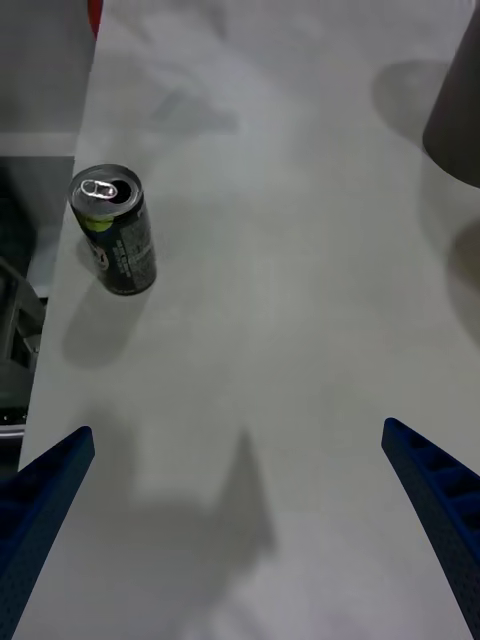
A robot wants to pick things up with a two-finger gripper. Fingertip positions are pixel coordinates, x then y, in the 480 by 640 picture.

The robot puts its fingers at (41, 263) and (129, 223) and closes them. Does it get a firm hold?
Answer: No

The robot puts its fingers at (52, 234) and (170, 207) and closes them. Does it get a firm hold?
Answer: Yes

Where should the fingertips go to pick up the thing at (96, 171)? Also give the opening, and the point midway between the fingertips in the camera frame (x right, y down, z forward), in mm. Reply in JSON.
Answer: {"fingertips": [[63, 229], [159, 210]], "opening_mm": 73, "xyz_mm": [-94, -79, 301]}

